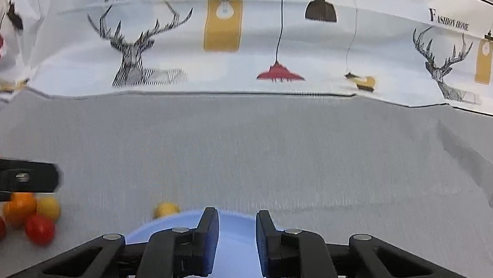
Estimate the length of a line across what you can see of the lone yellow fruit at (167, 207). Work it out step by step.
Physical size ≈ 2.5 cm
Edge pixels: (153, 212), (178, 205)
Size in the image = √((178 − 153)² + (212 − 205)²) = 26 px
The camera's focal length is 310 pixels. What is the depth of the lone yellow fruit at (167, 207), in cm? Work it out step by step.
Depth = focal length × physical size / size in the image = 310 × 2.5 / 26 = 29.8 cm
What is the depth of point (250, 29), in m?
0.52
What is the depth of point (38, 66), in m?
0.51
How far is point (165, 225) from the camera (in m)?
0.27
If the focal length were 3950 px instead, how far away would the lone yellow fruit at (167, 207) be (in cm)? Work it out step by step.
Depth = focal length × physical size / size in the image = 3950 × 2.5 / 26 = 379.8 cm
